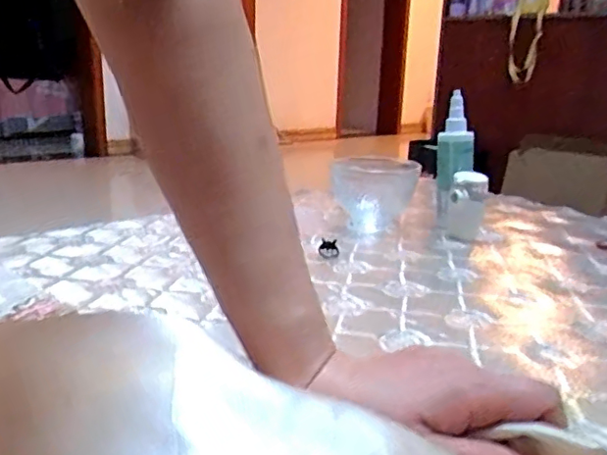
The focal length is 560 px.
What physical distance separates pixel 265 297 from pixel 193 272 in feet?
0.739

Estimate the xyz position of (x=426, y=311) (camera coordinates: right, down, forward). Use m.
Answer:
(0.092, 0.063, 0.423)

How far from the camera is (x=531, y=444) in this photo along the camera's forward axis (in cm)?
23.5

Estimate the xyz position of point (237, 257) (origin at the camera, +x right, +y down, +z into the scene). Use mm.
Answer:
(-33, 15, 284)

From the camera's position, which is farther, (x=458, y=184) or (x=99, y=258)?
(x=458, y=184)

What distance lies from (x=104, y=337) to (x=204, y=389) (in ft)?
0.194

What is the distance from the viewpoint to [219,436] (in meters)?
0.207

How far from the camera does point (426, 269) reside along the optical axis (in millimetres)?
517

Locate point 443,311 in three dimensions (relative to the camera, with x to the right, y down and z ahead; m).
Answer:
(0.105, 0.063, 0.424)

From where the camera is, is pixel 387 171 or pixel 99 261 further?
pixel 387 171

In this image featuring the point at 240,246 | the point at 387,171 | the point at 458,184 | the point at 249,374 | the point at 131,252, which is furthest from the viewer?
the point at 387,171

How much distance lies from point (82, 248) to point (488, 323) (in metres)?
0.372

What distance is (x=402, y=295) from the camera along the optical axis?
17.86 inches

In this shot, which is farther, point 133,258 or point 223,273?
point 133,258

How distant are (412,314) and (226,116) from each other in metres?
0.211

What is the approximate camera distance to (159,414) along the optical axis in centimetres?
21.0

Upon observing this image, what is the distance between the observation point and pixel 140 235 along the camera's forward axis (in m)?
0.588

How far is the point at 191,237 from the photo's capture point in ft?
0.975

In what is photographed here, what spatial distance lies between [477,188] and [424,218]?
8.9cm

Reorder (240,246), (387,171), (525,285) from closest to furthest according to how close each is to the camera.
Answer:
(240,246) < (525,285) < (387,171)

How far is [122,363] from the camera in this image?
0.232m

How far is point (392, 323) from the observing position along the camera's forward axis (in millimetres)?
399

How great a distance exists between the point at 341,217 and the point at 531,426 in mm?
430
